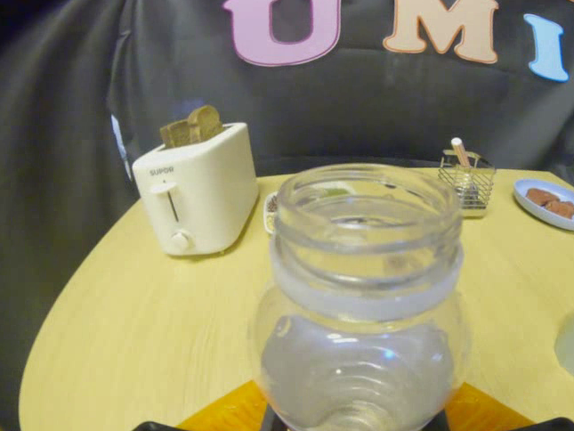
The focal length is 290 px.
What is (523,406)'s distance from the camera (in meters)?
0.13

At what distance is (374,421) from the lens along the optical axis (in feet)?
0.21

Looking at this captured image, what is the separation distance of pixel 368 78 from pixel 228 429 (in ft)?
2.57

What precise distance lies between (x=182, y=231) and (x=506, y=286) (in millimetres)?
430

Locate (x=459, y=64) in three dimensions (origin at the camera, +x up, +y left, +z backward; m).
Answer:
(0.499, -0.415, -0.589)

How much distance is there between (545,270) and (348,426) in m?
0.40

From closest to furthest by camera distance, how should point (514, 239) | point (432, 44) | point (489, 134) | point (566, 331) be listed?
1. point (566, 331)
2. point (514, 239)
3. point (432, 44)
4. point (489, 134)

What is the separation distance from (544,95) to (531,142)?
0.20 meters

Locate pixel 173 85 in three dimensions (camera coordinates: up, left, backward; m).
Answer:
(0.403, 0.325, -0.671)

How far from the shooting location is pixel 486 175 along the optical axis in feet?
1.37

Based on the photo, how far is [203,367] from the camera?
0.775 ft

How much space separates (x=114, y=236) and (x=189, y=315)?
35.8 centimetres

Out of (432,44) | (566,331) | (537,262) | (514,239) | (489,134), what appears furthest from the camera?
(489,134)

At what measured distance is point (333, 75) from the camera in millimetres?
654

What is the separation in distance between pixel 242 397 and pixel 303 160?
0.73 meters

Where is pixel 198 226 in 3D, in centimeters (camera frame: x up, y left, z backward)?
(-1.4, 12.0, -38.3)

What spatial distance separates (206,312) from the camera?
1.013ft

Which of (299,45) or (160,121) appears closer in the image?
(299,45)

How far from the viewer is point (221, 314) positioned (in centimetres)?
30.3

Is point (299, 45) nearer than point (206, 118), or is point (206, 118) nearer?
point (206, 118)

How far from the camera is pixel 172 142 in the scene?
1.278 feet

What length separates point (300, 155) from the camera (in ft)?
2.55

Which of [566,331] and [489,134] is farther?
[489,134]
